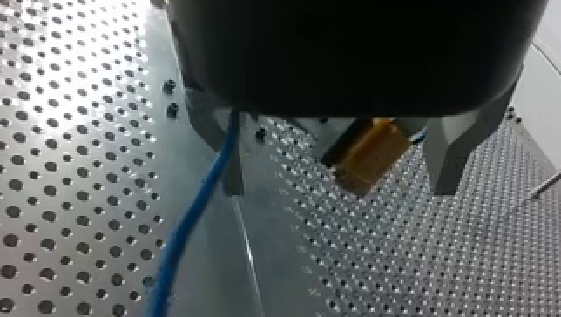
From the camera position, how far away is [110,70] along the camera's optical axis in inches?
17.72

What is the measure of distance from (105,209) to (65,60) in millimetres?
143

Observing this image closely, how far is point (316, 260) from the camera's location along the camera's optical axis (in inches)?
17.29

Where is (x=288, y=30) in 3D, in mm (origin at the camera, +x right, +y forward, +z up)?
(1, 77, 19)

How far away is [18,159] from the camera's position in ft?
1.14

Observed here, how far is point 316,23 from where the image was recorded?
0.248 ft

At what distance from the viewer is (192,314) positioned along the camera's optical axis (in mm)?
341

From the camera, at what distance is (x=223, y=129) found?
153 mm

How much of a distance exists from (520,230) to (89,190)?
0.56 meters

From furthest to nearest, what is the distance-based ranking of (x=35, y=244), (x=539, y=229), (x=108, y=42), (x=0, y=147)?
(x=539, y=229) > (x=108, y=42) > (x=0, y=147) > (x=35, y=244)

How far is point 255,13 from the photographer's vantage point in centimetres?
7.5

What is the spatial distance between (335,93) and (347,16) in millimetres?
14

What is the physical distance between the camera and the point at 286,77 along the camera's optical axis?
8.3cm

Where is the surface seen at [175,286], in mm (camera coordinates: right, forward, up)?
(-68, 347, -83)

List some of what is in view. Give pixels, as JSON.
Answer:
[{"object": "blue cable", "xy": [178, 253]}]

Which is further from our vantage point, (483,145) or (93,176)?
(483,145)

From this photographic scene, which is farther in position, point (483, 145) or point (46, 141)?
point (483, 145)

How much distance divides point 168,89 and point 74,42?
8.4 cm
